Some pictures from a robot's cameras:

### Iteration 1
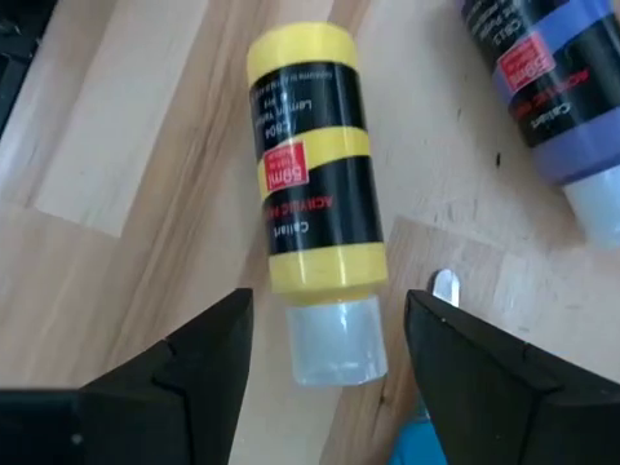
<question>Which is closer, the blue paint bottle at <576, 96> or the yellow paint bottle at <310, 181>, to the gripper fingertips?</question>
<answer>the yellow paint bottle</answer>

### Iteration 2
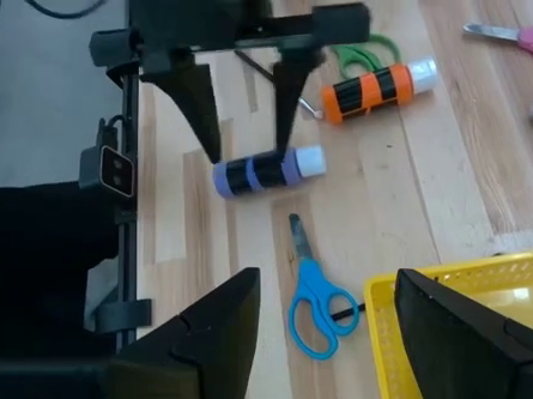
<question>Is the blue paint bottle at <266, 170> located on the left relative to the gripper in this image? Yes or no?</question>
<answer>yes</answer>
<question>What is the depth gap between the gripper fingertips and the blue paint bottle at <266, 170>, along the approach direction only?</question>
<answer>24.2 centimetres</answer>
